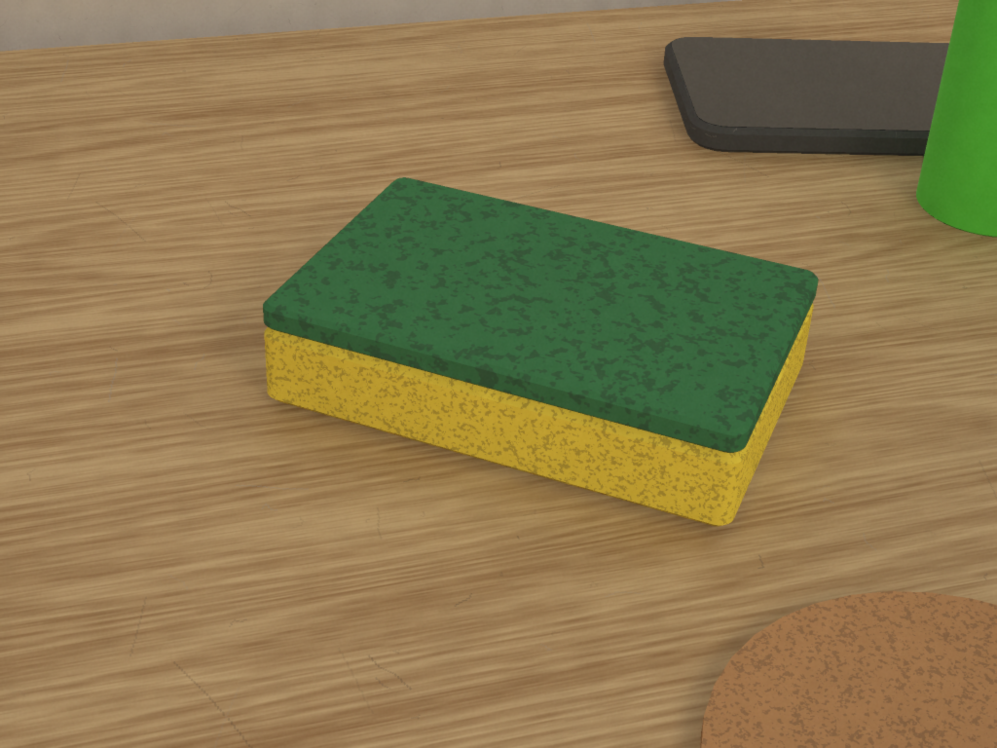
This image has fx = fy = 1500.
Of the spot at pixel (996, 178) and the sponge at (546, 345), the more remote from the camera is the spot at pixel (996, 178).
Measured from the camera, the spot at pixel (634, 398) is 298 mm away.
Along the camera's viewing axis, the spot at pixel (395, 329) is 315 mm out.
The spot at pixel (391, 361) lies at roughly 316 mm from the camera.
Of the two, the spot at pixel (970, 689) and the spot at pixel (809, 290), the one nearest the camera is the spot at pixel (970, 689).
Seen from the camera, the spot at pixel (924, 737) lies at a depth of 256 mm.
